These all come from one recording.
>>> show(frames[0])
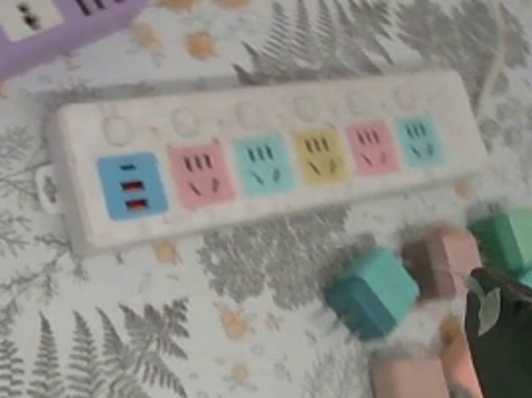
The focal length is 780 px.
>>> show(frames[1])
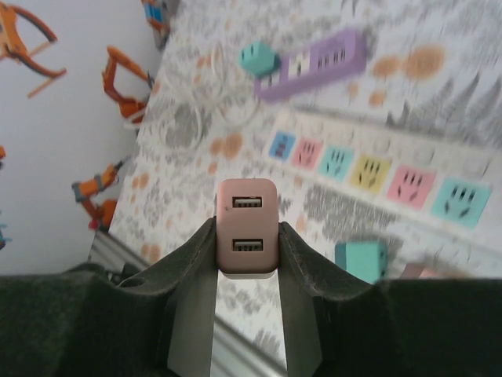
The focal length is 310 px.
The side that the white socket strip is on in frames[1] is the right.
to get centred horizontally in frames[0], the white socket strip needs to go right.
